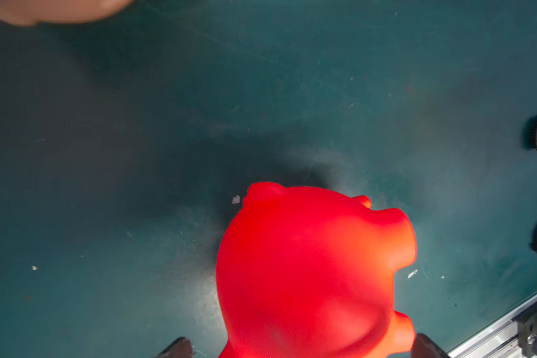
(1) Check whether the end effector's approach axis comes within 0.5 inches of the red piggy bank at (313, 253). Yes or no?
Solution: No
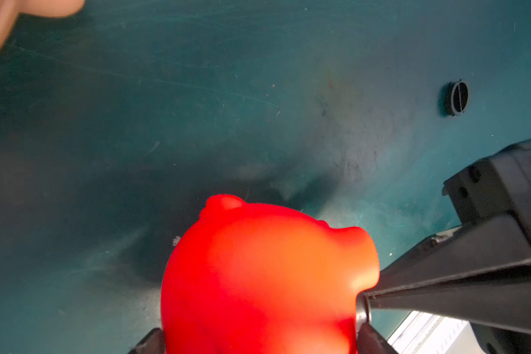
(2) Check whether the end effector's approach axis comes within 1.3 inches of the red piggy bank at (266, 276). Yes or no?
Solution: Yes
